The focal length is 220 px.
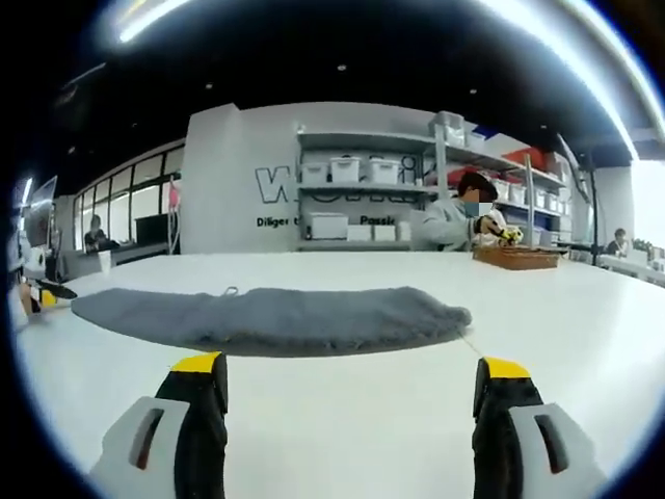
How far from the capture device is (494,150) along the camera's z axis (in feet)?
8.777

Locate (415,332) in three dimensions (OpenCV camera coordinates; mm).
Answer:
(77, 79, 224)

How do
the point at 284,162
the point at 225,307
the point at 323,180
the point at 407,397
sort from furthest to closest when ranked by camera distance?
1. the point at 284,162
2. the point at 323,180
3. the point at 225,307
4. the point at 407,397

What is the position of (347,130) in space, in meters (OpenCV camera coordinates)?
(0.024, -1.281, 1.907)

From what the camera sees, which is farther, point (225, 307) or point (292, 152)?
point (292, 152)

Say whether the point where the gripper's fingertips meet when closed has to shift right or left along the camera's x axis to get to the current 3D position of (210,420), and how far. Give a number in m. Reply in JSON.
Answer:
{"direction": "left", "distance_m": 0.068}

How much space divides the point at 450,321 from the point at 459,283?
258 millimetres

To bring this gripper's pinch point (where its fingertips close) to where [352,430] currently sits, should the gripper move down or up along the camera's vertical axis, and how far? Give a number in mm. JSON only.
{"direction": "down", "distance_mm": 54}

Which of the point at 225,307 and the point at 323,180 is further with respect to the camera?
the point at 323,180

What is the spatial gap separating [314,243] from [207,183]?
5.641 ft

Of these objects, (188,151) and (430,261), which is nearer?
(430,261)

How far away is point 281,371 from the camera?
17.2 centimetres

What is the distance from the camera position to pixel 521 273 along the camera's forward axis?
0.519m

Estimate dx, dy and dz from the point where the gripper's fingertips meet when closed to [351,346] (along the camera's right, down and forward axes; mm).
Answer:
(-4, 34, 88)

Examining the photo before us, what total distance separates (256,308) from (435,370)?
0.231 m

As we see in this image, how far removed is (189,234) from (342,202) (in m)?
2.075

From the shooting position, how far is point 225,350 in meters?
0.191

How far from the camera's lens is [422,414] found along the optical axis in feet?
0.389

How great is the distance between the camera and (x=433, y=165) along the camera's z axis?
8.463 feet

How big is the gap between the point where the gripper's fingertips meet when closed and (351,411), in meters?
0.051

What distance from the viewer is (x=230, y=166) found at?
236.2 centimetres

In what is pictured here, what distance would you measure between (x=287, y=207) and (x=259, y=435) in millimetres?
2672

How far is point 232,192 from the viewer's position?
2.437 meters

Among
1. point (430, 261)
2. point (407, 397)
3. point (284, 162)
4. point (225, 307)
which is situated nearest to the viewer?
point (407, 397)

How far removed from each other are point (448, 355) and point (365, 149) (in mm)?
2688

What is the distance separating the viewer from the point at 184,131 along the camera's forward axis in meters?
2.524

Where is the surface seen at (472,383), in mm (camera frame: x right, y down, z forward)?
(107, 104, 141)
